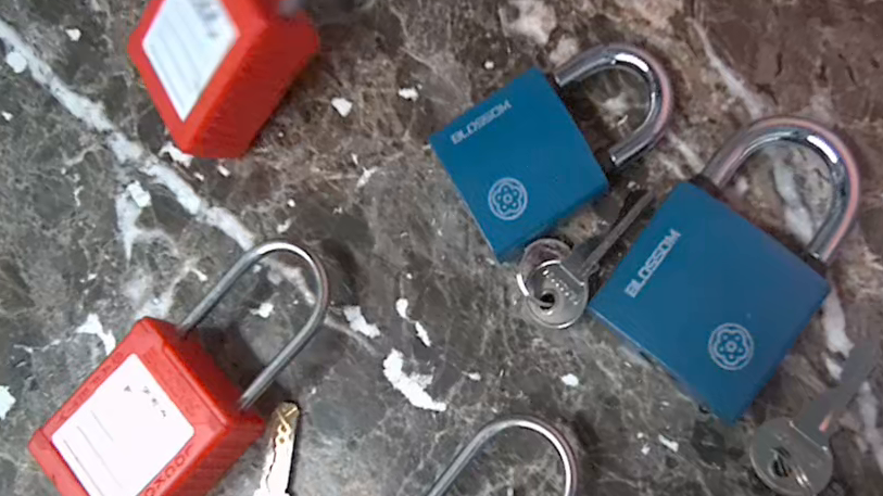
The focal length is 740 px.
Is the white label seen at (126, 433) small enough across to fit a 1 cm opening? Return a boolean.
false
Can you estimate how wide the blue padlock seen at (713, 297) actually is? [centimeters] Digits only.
4.3
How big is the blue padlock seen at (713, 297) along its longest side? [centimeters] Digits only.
6.9
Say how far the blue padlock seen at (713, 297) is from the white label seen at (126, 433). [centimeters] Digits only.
15.0
